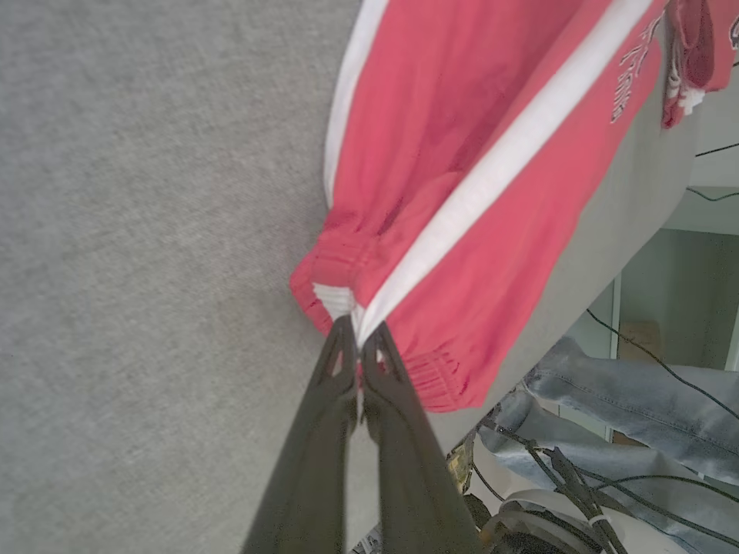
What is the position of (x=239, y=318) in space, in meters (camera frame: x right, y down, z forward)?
(-0.047, 0.015, 0.136)

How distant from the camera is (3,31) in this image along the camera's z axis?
0.085 metres

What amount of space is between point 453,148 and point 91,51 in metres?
0.118

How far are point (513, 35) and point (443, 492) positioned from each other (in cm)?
17.3

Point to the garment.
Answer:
(482, 215)

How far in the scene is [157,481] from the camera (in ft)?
0.425

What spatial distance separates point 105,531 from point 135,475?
0.074 feet

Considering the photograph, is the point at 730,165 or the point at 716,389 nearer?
the point at 716,389

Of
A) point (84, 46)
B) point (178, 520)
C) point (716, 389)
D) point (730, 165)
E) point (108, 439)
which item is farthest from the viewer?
point (730, 165)

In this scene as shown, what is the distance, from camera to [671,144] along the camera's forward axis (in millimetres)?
421

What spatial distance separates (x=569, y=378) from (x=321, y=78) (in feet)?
2.988

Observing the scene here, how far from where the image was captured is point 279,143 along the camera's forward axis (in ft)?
0.434

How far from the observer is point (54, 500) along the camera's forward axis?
10.9 centimetres

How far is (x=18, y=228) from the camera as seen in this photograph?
9.3 cm

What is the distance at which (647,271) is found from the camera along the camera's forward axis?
39.70 inches

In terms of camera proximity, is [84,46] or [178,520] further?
[178,520]

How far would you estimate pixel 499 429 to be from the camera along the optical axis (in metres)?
0.803

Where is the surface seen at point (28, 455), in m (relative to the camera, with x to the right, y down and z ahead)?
(-0.102, 0.053, 0.103)
